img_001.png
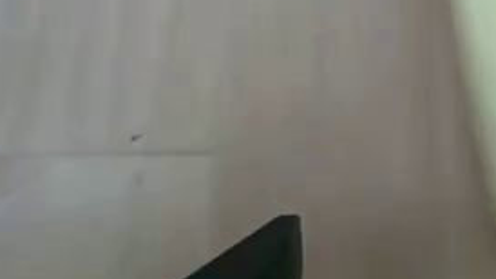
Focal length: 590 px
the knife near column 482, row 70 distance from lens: 0.123 meters.
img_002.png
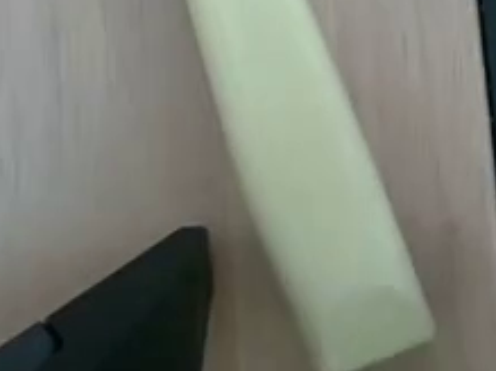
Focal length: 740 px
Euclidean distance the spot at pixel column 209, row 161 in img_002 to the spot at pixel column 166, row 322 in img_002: 0.035 meters.
